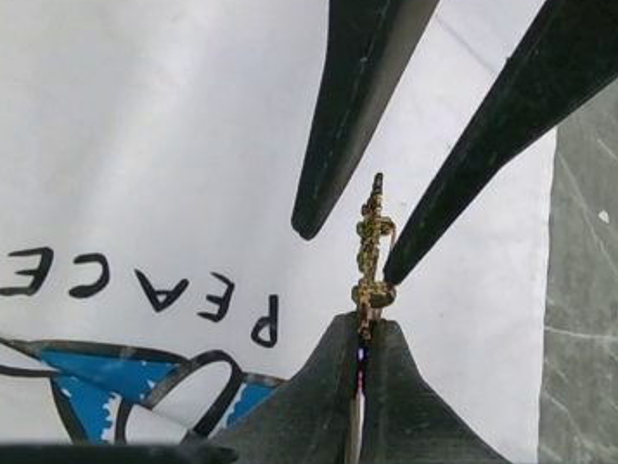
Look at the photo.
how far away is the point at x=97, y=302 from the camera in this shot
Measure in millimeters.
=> It's 344 mm away.
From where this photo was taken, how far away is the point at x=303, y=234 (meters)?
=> Looks like 0.150 m.
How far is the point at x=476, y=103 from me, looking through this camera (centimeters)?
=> Maybe 44.0 cm.
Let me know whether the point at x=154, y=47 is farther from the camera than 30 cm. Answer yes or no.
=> Yes.
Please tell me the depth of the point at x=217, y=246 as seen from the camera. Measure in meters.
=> Approximately 0.368 m.
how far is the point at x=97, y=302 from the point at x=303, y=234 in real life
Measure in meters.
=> 0.221 m or so.
